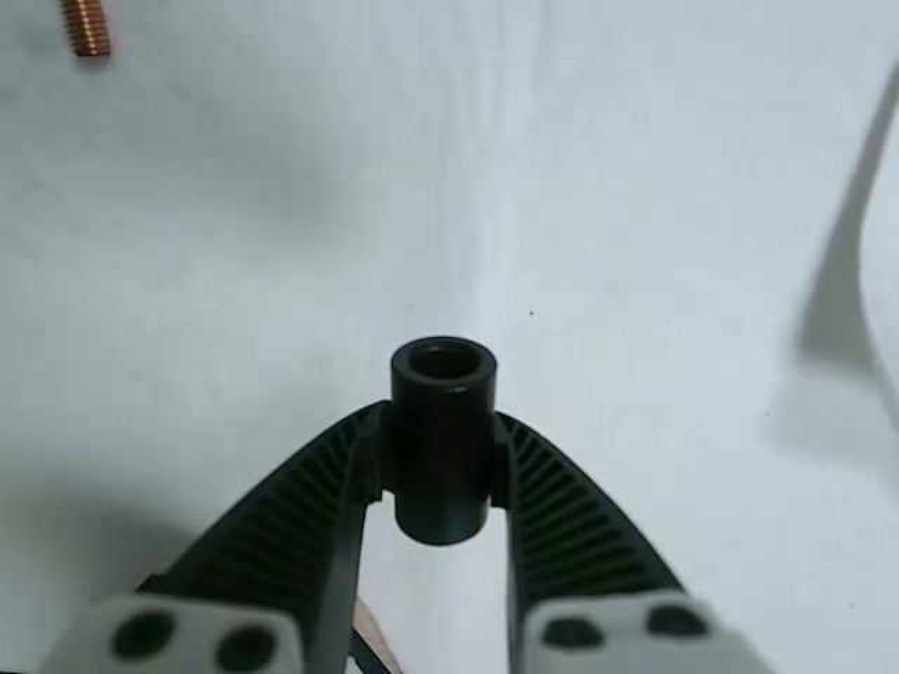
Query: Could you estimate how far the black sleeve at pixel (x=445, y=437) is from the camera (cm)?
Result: about 12 cm
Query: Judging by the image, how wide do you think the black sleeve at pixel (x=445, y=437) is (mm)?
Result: about 22 mm
